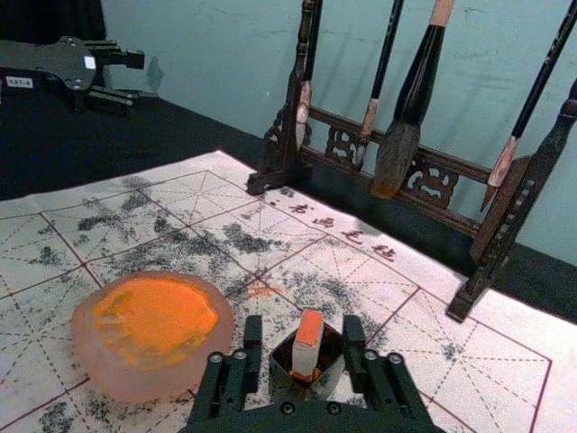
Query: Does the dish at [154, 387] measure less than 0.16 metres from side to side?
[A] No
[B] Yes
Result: B
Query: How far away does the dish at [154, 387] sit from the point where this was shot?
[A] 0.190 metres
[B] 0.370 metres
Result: A
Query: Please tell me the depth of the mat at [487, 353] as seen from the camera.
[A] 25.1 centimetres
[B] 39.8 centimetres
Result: A
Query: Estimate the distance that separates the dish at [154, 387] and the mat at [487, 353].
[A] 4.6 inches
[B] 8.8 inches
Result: B
